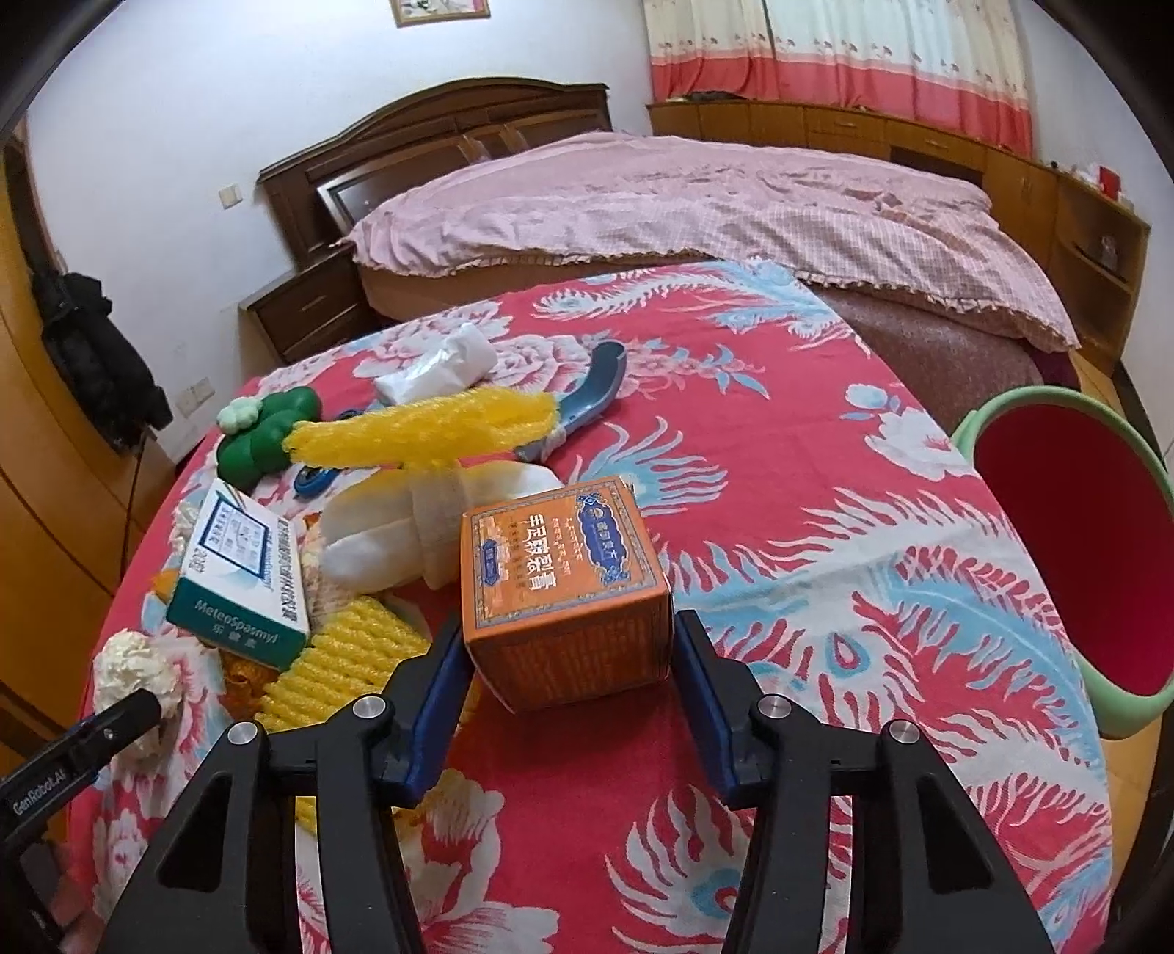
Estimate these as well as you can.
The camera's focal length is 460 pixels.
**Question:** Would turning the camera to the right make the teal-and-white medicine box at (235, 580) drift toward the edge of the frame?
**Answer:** Yes

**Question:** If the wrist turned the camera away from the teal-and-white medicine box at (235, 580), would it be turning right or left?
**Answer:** Right

